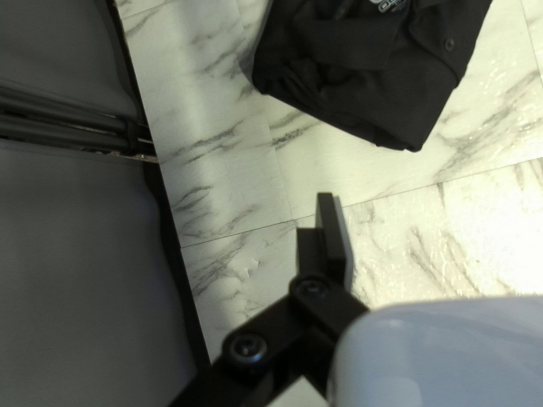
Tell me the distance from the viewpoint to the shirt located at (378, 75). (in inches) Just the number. 16
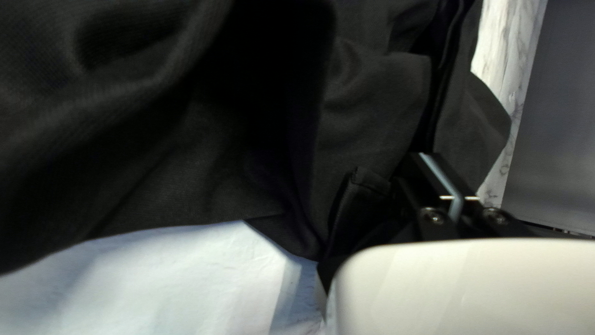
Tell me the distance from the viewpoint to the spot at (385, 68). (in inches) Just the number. 7
